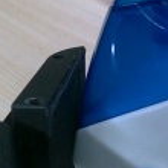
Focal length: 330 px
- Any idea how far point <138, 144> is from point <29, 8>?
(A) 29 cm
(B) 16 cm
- B
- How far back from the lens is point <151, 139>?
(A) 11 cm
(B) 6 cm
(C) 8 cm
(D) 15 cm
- C
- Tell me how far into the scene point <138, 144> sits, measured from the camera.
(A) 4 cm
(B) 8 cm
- B
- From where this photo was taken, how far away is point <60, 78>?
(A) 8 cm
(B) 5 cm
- A
